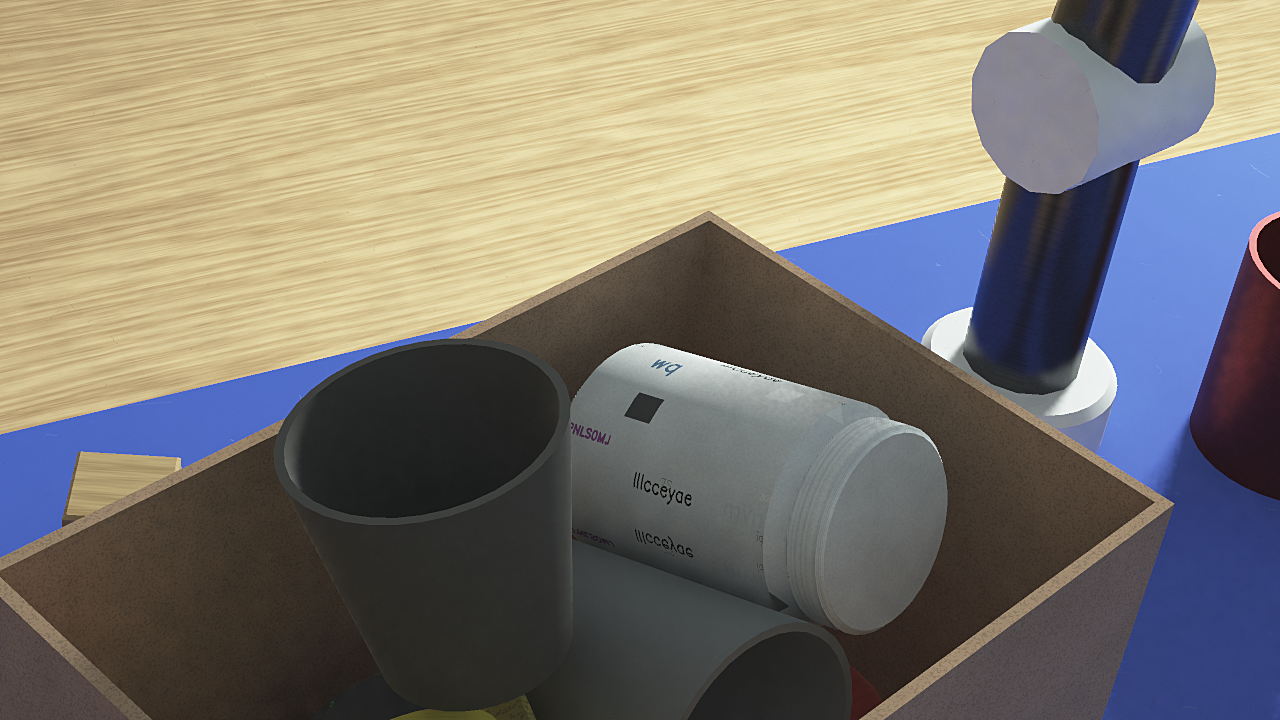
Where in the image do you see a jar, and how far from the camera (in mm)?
(756, 486), 710 mm

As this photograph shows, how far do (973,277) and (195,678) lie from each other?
506 mm

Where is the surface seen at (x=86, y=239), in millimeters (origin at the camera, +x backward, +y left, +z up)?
(-2474, 591, 129)

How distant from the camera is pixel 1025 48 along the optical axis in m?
0.896

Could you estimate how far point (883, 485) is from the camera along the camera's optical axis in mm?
714

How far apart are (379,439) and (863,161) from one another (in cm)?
213.3

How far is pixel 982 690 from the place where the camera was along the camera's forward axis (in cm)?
68.0

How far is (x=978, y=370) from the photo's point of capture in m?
0.991

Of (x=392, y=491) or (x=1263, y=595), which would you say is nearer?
(x=392, y=491)

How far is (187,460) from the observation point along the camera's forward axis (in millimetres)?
942

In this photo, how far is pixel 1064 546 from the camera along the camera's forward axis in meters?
0.756

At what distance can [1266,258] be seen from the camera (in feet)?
3.334

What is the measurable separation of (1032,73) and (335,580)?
0.380 metres

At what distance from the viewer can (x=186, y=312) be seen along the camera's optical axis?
7.852ft

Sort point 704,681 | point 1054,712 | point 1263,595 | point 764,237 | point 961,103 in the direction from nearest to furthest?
1. point 704,681
2. point 1054,712
3. point 1263,595
4. point 764,237
5. point 961,103

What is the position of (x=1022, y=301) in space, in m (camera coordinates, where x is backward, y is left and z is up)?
(-0.960, -0.158, 0.024)

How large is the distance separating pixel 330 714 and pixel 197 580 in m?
0.065
